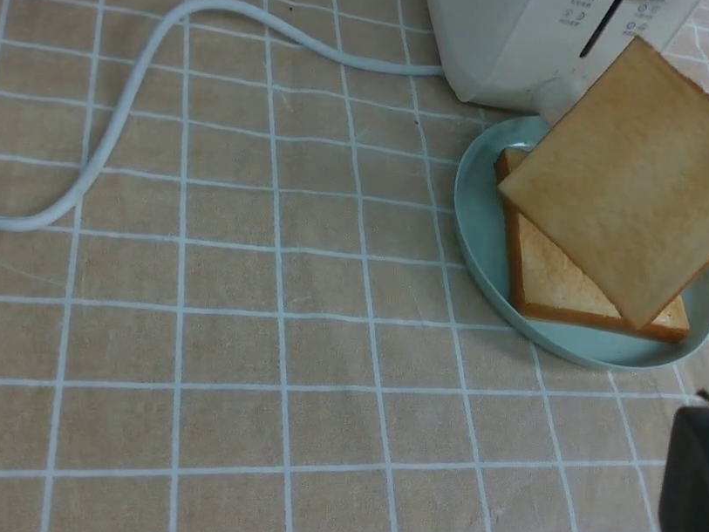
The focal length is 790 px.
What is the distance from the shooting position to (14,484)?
0.322 meters

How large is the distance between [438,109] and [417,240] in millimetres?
110

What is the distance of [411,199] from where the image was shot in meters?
0.467

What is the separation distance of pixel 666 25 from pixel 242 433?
1.093 ft

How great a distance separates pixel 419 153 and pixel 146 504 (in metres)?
0.261

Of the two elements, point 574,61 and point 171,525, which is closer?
point 171,525

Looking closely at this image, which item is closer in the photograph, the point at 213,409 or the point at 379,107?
the point at 213,409

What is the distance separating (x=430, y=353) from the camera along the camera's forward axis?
1.372ft

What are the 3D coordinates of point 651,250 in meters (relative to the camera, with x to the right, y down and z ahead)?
(0.159, -0.008, 0.412)

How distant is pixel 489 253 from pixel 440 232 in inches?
1.23

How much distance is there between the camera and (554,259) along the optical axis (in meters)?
0.454

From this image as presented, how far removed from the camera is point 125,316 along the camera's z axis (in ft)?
1.224

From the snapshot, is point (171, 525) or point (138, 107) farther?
point (138, 107)

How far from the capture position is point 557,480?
1.336ft

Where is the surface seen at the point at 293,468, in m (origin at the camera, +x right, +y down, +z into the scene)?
(-0.028, 0.093, 0.365)

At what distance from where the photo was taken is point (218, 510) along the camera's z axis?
34.4cm

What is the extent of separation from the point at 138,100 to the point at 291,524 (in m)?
0.239

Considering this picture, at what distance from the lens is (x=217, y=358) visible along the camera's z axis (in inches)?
14.86

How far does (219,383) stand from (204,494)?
5.1 centimetres

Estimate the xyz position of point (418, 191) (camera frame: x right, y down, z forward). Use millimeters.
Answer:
(38, -45, 472)

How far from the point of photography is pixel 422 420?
40.0cm
